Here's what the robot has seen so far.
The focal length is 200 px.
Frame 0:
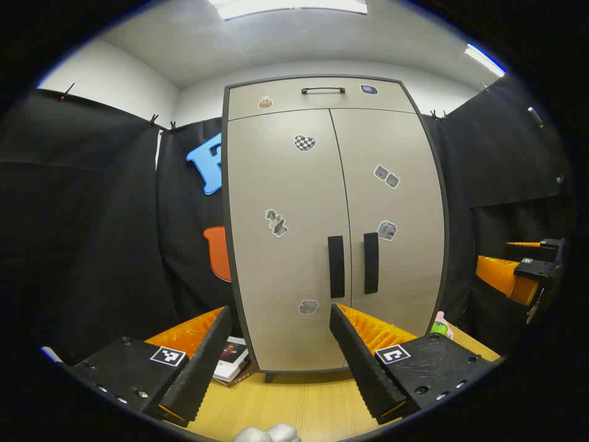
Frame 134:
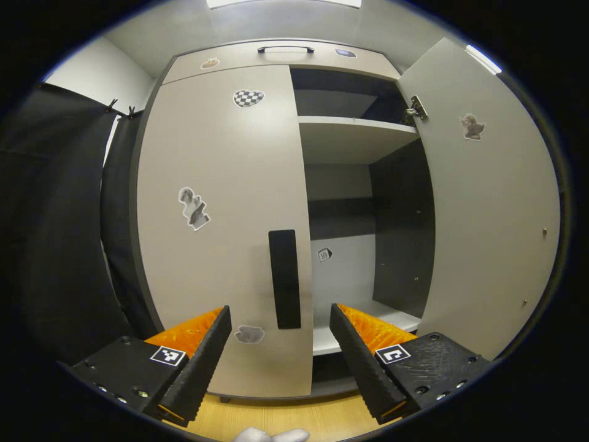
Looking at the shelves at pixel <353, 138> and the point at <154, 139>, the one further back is the shelves at pixel <353, 138>.
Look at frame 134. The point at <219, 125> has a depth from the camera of 9.0 inches.
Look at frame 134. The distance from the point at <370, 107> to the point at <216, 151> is 17.0 inches.
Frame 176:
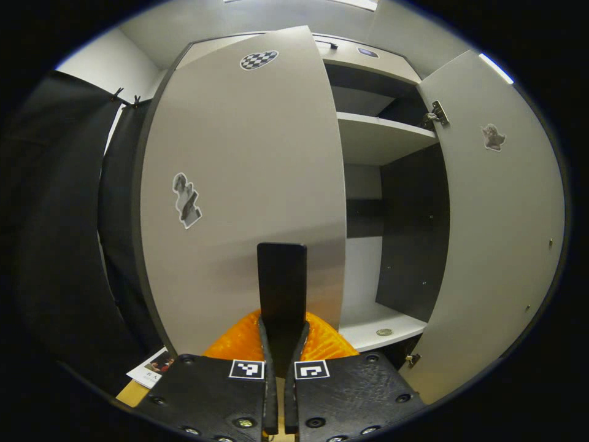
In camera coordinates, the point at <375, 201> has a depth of 20.9 inches.
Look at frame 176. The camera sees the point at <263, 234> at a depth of 8.5 inches.
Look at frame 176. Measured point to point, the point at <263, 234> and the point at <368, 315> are 16.4 inches apart.
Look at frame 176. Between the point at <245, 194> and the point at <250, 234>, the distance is 2.0 inches.
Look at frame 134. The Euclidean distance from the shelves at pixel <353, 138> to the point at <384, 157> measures 6.1 inches.
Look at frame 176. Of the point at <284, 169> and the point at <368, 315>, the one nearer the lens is the point at <284, 169>.
